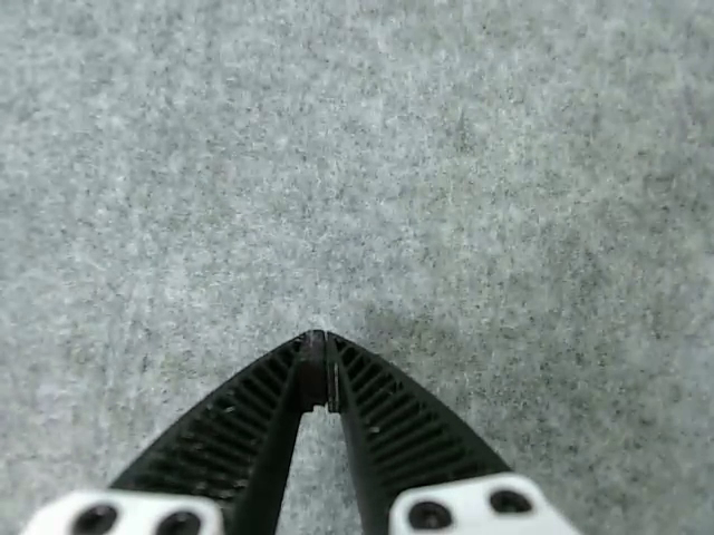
range to pixel (235, 303): 14.3 cm.
pixel (513, 99) observed depth: 14.4 cm.
pixel (235, 343) z distance from camera: 14.1 cm.
pixel (604, 498) distance from lens: 12.4 cm.
lens-to-pixel (147, 77) distance: 15.6 cm.
pixel (106, 447) camera distance: 14.1 cm.
depth at pixel (401, 106): 14.7 cm.
